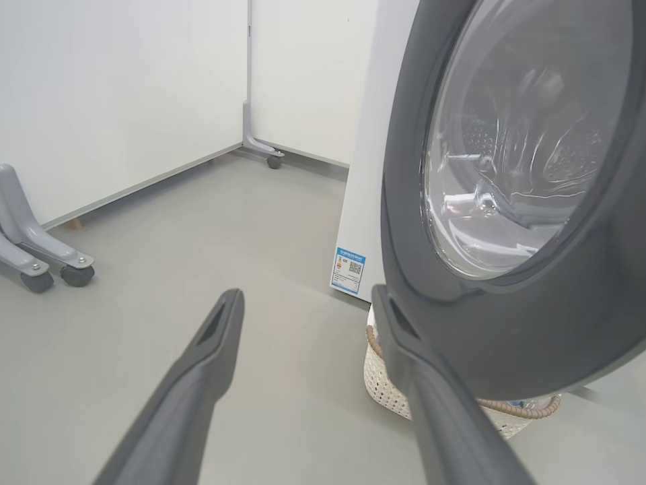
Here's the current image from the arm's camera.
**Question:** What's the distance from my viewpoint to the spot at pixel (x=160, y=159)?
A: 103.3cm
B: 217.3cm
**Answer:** A

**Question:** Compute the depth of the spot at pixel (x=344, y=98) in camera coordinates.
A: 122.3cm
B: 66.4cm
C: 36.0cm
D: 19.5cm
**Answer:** A

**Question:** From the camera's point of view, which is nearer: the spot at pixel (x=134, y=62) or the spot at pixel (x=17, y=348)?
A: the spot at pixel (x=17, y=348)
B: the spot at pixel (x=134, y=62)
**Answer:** A

